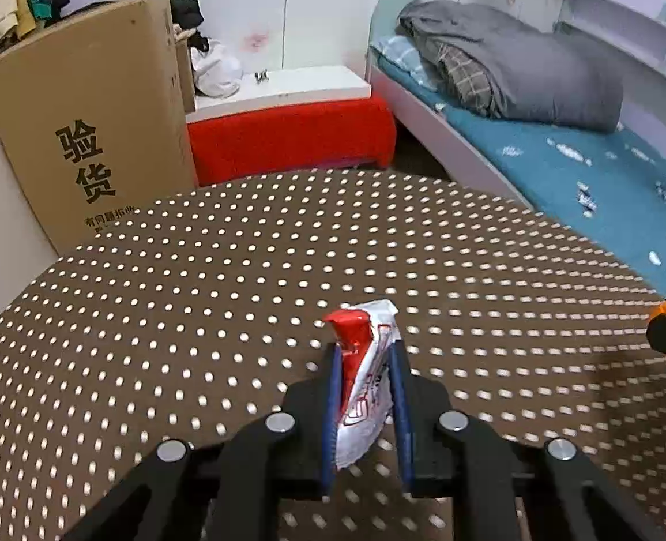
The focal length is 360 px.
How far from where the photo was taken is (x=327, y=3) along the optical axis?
1.131 m

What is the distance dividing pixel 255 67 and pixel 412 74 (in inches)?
25.04

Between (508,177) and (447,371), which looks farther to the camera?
(508,177)

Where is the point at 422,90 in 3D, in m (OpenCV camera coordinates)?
(0.309, -0.636, 1.110)

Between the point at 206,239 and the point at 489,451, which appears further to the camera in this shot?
the point at 206,239

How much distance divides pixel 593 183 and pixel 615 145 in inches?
21.03

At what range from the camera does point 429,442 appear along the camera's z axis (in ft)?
0.230

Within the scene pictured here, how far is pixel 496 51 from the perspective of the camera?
2.940 ft

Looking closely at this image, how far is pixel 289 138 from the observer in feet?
3.898

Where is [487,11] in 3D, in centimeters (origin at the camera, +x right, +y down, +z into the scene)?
(65.8, -115.1, 114.5)

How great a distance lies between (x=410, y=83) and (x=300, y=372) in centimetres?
128.1

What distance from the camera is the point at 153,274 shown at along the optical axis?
0.192m

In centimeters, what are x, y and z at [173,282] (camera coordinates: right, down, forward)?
(-9.2, 0.7, 18.9)

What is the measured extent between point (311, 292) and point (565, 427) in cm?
15.2

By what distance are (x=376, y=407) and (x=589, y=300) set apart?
0.174m

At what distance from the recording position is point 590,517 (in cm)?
4.1

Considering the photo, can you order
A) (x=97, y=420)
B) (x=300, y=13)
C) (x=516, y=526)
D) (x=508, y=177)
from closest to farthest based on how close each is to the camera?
(x=516, y=526), (x=97, y=420), (x=508, y=177), (x=300, y=13)

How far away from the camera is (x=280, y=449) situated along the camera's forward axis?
7.1 centimetres

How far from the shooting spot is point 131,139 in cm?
67.6

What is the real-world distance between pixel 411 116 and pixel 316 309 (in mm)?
1192

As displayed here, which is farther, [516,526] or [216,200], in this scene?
[216,200]

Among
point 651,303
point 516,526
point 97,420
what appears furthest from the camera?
point 651,303

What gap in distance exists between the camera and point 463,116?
983 mm
